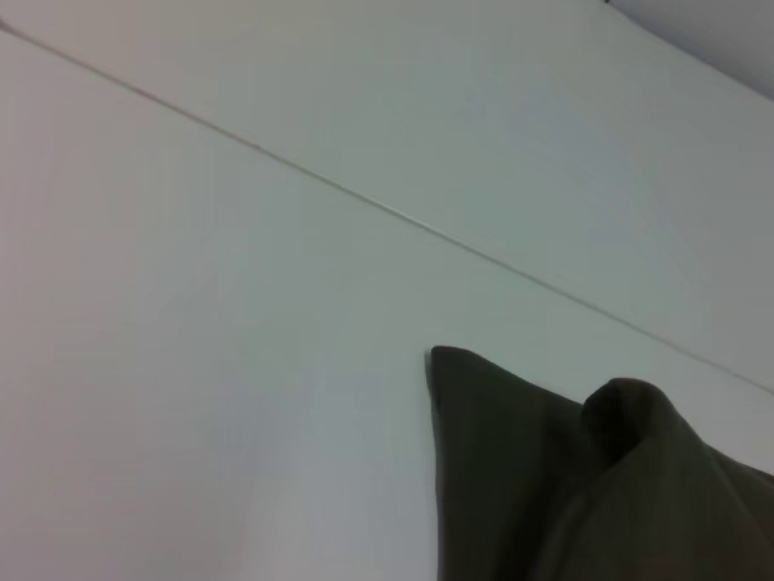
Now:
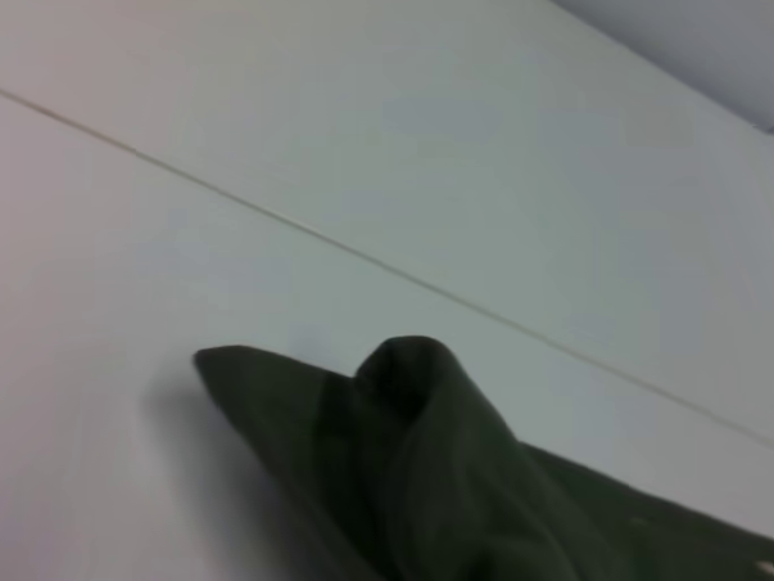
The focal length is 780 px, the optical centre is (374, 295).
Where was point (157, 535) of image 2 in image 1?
[245, 480]
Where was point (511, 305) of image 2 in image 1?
[614, 300]
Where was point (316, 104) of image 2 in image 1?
[410, 106]
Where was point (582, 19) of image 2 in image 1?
[682, 46]
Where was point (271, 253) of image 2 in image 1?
[364, 233]
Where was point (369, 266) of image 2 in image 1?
[463, 252]
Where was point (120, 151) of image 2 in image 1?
[219, 133]
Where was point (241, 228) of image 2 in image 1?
[335, 208]
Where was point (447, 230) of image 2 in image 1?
[544, 226]
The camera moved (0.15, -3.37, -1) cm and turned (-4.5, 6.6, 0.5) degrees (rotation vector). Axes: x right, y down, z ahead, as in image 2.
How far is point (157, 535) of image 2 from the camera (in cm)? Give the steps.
Same point in image 1: (245, 480)
Lens distortion: small
Corrected for the turn = (245, 480) rotated by (4.5, -6.6, -0.5) degrees = (155, 422)
Disparity in y = 422 - 535 = -113 px
Pixels from centre = 422 - 295 = 127 px
Depth = (focal length * move down - pixels from centre * move ahead) / disparity = (780 * (-3.37) - 127 * (-1)) / (-113) = (-2628.6 - (-127)) / (-113) = -2501.6 / (-113) = 22.1 cm
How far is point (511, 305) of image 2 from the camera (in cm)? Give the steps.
Same point in image 1: (614, 300)
Lens distortion: small
Corrected for the turn = (614, 300) rotated by (4.5, -6.6, -0.5) degrees = (519, 238)
Disparity in y = 238 - 305 = -67 px
Pixels from centre = 238 - 295 = -57 px
Depth = (focal length * move down - pixels from centre * move ahead) / disparity = (780 * (-3.37) - (-57) * (-1)) / (-67) = (-2628.6 - 57) / (-67) = -2685.6 / (-67) = 40.1 cm
